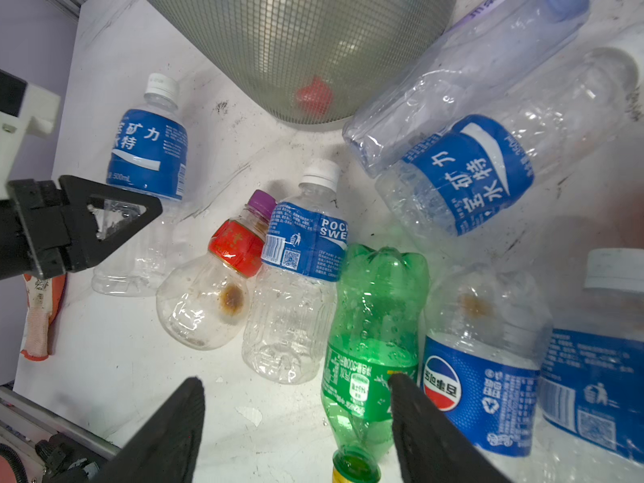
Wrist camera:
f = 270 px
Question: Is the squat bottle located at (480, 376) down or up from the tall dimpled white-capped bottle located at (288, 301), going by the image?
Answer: Down.

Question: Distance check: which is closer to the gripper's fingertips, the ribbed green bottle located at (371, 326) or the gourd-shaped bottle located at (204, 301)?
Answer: The ribbed green bottle.

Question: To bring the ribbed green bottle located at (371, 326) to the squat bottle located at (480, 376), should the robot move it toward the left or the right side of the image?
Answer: Right.

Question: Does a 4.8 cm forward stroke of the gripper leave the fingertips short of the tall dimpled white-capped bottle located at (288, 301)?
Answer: Yes.

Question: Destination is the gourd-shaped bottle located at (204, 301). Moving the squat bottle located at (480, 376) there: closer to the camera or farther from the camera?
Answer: Farther.

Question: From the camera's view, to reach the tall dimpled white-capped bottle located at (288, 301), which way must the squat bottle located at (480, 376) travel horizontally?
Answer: Left.

